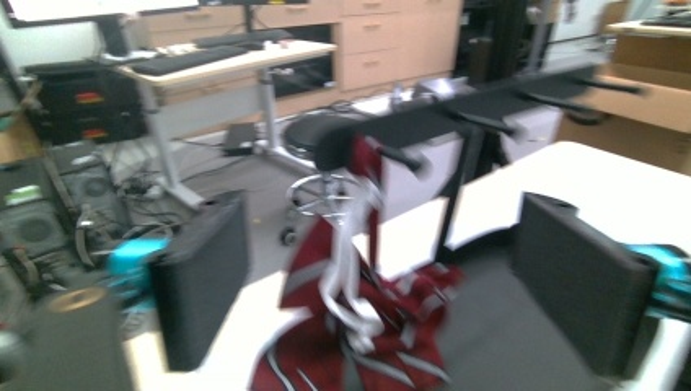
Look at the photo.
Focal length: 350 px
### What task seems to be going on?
Handling a red cloth item on a rack

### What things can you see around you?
I can see a dark red striped cloth item, a black rack with pegs, a pale table, a desk with a keyboard, a stool and wooden drawers.

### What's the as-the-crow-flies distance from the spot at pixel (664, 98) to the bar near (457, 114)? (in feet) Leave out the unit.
5.1

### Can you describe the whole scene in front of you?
You are in a cluttered office or lab, looking over a pale tabletop with a dark red striped cloth item hanging from a black rack with pegs. Behind it are a desk with a keyboard, a stool on casters, wooden drawers and various pieces of equipment on a grey floor. The view is somewhat blurry.

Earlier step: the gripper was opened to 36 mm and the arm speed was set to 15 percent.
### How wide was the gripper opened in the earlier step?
36 mm

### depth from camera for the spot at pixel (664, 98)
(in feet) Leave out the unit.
4.2

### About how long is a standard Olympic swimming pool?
A standard Olympic swimming pool is 50 metres long.

